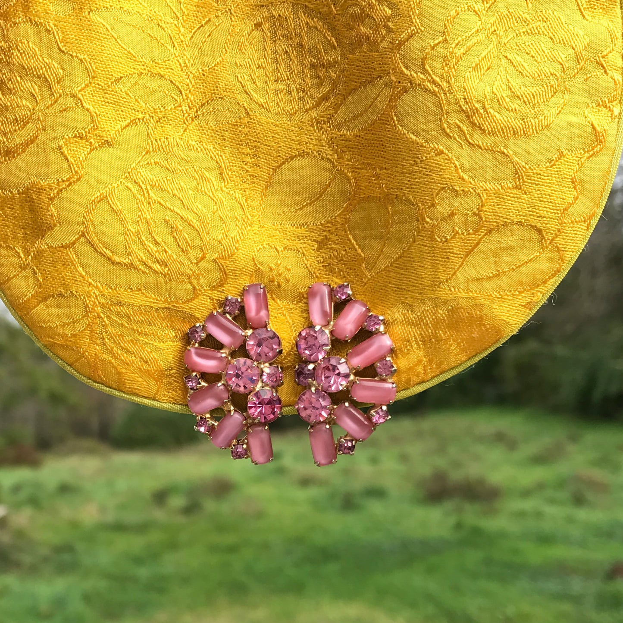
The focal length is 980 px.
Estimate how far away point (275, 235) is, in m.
0.18
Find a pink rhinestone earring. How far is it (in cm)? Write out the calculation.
Location: (342, 372)
Opposite edges: (334, 462), (342, 284)
Size in pixels = √((342 - 334)² + (462 - 284)²) = 178 px
Real size ≈ 3.2 cm
Depth = focal length · real size / size in pixels = 980 · 3.2 / 178 = 17.6 cm
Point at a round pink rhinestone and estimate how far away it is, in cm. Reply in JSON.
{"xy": [313, 406], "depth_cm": 17.4}
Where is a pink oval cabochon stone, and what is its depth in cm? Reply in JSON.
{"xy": [320, 304], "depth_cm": 17.8}
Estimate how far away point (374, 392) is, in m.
0.17
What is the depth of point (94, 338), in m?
0.18
